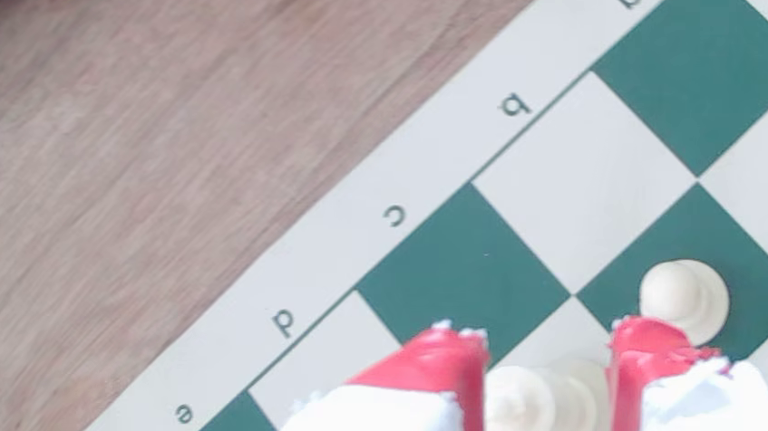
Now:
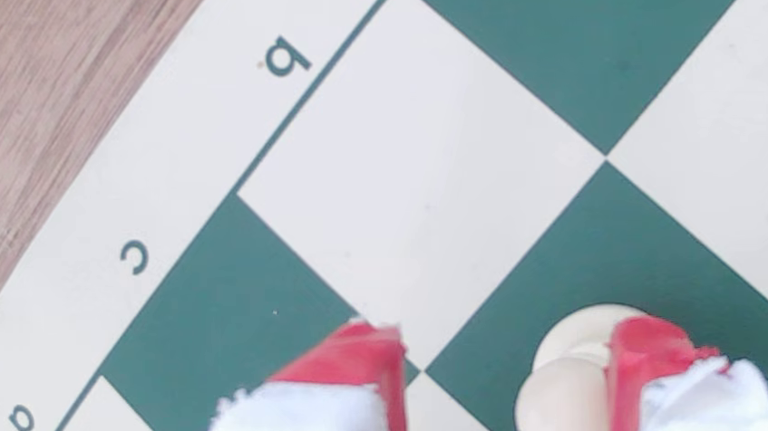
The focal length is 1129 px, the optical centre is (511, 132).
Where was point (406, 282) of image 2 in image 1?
[572, 243]
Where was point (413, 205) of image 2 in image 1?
[583, 197]
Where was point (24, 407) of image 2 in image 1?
[287, 311]
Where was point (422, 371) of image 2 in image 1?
[573, 296]
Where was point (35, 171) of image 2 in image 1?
[328, 157]
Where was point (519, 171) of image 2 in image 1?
[647, 183]
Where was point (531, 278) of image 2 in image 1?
[648, 244]
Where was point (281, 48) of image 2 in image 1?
[513, 99]
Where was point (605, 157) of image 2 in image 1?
[696, 179]
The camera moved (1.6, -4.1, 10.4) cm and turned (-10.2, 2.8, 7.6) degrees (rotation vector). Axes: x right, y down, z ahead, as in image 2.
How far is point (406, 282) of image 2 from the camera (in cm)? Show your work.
Match in image 1: (572, 243)
Lens distortion: small
Corrected for the turn = (572, 243) rotated by (10.2, -2.8, -7.6) degrees = (518, 37)
Disparity in y = 37 - 282 = -245 px
Pixels from centre = 37 - 132 = -95 px
Depth = (focal length * move down - pixels from centre * move ahead) / disparity = (1129 * (-4.1) - (-95) * 10.4) / (-245) = (-4628.9 - (-988)) / (-245) = -3640.9 / (-245) = 14.9 cm
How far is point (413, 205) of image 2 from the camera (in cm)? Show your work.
Match in image 1: (583, 197)
Lens distortion: small
Corrected for the turn = (583, 197) rotated by (10.2, -2.8, -7.6) degrees = (523, -11)
Disparity in y = -11 - 205 = -216 px
Pixels from centre = -11 - 132 = -143 px
Depth = (focal length * move down - pixels from centre * move ahead) / disparity = (1129 * (-4.1) - (-143) * 10.4) / (-216) = (-4628.9 - (-1487.2)) / (-216) = -3141.7 / (-216) = 14.5 cm
